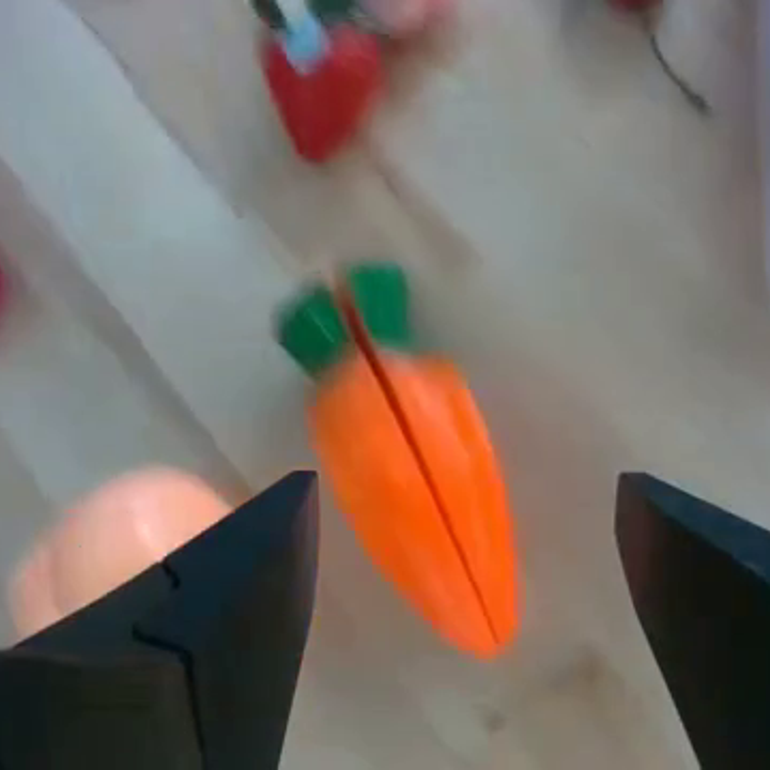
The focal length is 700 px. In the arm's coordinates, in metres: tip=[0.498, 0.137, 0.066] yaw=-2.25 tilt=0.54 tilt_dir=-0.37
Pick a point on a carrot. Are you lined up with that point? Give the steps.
Carrot: at (413, 482)
Where the gripper would land: (515, 501)
Error right in the picture: about -0.022 m
Error up in the picture: about 0.005 m
Picture right, in the arm's axes = (cos(yaw), sin(yaw)) = (cos(-2.25), sin(-2.25)) = (-0.628, -0.778)
Picture up, in the arm's axes = (-sin(yaw), cos(yaw)) = (0.778, -0.628)
Move = error right * picture right + error up * picture up = -0.022 * (-0.628, -0.778) + 0.005 * (0.778, -0.628) = (0.018, 0.014) m
Goal = tip + move = (0.498, 0.137) + (0.018, 0.014) = (0.516, 0.151) m
Distance to move = sqrt(0.018^2 + 0.014^2) = 0.023 m
Lined up (within 0.02 m)? 0.023 >= 0.02, so no
